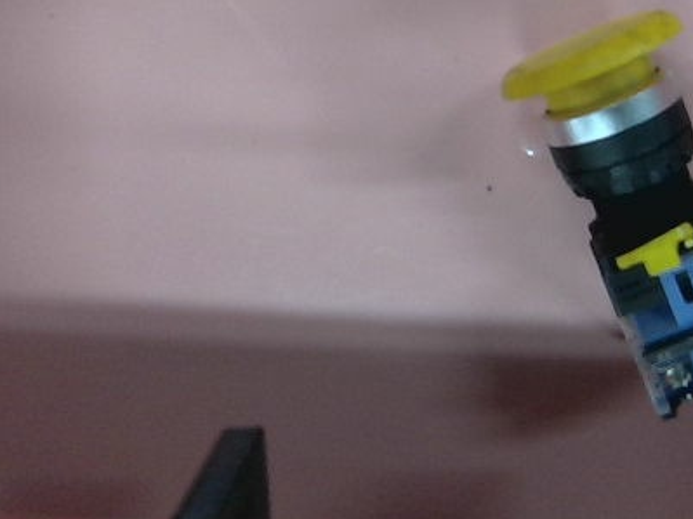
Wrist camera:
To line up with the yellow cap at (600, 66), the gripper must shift right.
